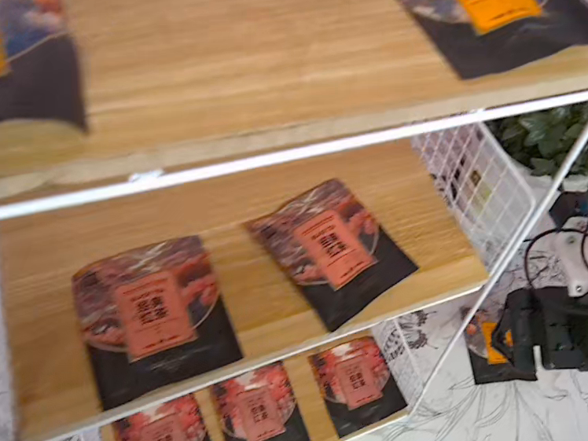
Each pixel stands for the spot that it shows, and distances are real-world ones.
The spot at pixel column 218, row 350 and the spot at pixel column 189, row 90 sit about 16.4 centimeters from each other.
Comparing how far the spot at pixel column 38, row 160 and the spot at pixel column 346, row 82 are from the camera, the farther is the spot at pixel column 346, row 82.
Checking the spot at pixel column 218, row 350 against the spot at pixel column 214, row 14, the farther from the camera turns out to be the spot at pixel column 218, row 350.
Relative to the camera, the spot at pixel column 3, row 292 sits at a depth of 33.0 centimeters.
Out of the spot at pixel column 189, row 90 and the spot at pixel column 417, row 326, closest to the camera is the spot at pixel column 189, row 90.
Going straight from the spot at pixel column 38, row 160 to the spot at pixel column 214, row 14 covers 8.7 centimeters.
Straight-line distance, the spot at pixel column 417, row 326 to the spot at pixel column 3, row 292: 42.2 centimeters.
